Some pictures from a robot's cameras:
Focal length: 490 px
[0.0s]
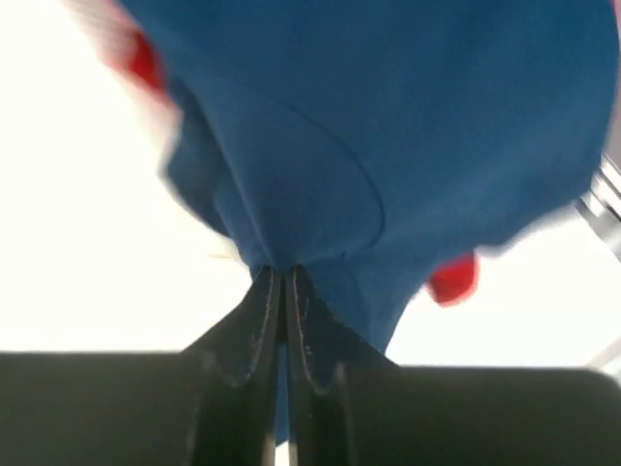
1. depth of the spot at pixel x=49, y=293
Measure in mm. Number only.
400
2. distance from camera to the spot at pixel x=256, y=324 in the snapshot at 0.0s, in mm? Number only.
94
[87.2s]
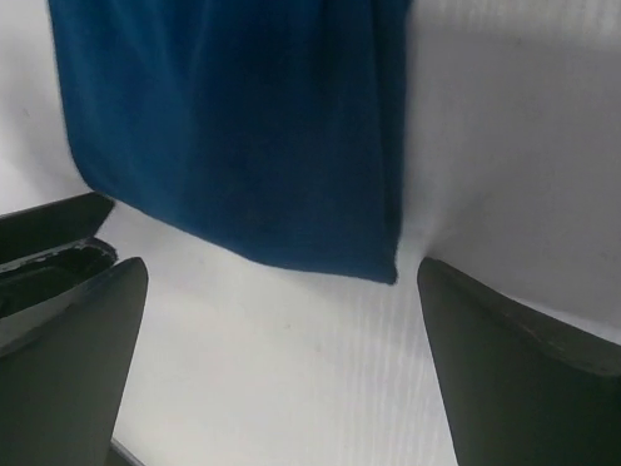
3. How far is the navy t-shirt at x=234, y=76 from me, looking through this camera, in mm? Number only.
143
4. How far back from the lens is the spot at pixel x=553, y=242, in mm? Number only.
131
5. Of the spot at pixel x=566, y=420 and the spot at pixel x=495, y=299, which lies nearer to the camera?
spot at pixel x=566, y=420
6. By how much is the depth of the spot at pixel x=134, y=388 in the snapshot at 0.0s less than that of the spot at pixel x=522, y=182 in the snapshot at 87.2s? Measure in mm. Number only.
97
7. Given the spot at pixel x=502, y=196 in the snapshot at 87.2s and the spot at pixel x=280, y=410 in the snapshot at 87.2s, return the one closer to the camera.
spot at pixel x=502, y=196 in the snapshot at 87.2s
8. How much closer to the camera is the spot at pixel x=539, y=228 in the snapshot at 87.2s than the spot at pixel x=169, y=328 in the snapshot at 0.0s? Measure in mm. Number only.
268
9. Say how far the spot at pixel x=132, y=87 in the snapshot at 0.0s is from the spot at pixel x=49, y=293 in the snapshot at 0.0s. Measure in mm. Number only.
186
